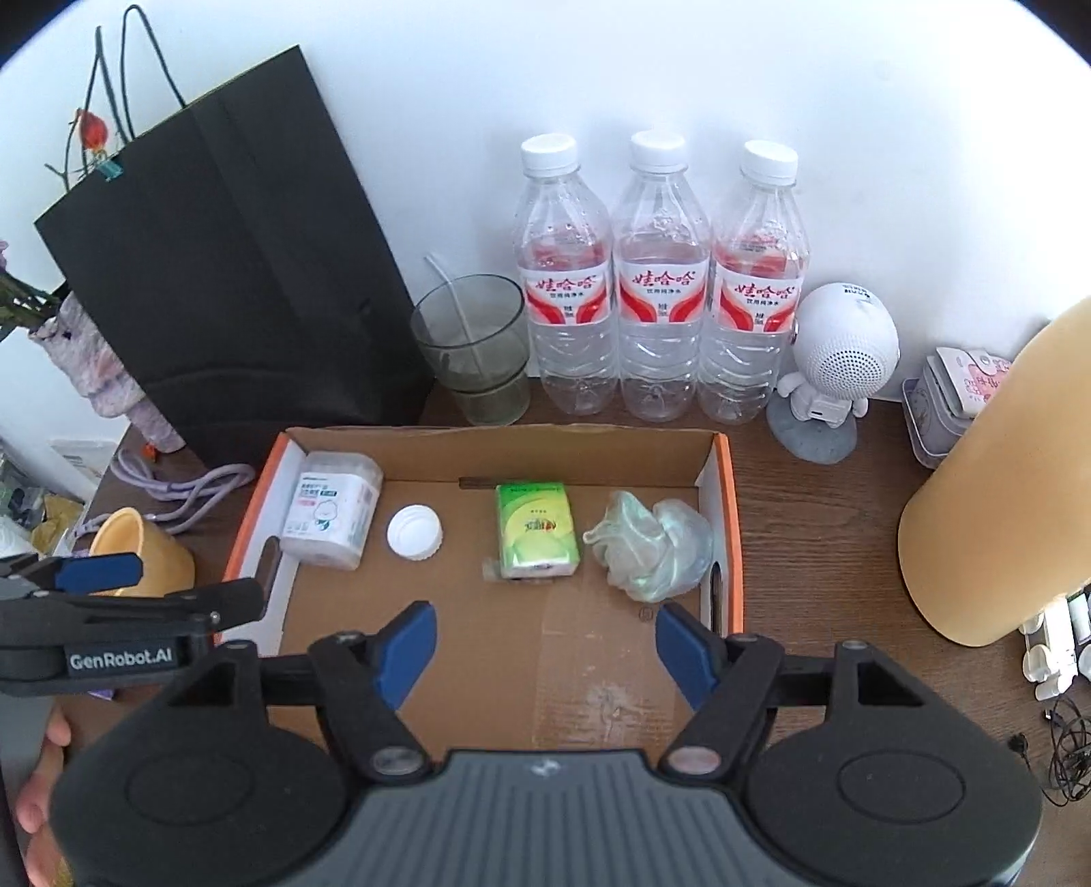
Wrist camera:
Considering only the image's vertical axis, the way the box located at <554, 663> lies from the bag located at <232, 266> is down.
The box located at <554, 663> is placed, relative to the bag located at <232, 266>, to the right in this shot.
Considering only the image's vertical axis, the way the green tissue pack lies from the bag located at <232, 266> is down.
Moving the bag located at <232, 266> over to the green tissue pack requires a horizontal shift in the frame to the right.
